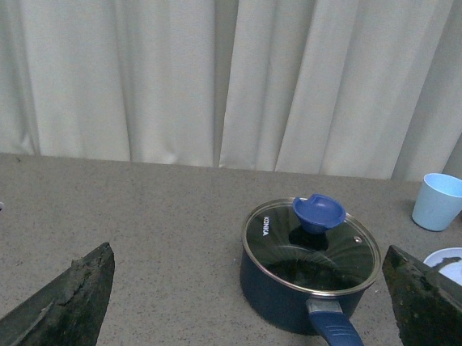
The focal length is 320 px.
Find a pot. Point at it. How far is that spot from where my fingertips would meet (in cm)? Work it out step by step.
Where the fingertips would meet: at (249, 254), depth ≈ 10.2 cm
Pot: at (287, 239), depth ≈ 40.0 cm
Forward = object depth − fingertip depth = 40.0 − 10.2 = 29.8 cm
Right of the fingertips ≈ 7.8 cm
Down from the fingertips ≈ 3.5 cm
Total distance = √(forward² + right² + down²) = √(29.8² + 7.8² + 3.5²) = 31.0 cm
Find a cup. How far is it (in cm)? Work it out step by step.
Pixel: (444, 194)
Edge pixels: (432, 231), (452, 176)
Span in the image = √((452 − 432)² + (231 − 176)²) = 59 px
Real span ≈ 10.7 cm
Depth = focal length × real span / span in the image = 320 × 10.7 / 59 = 58.0 cm
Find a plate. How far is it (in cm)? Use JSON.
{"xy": [456, 269], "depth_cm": 48.4}
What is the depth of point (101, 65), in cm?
61.0
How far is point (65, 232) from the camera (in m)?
0.518
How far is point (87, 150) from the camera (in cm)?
71.6
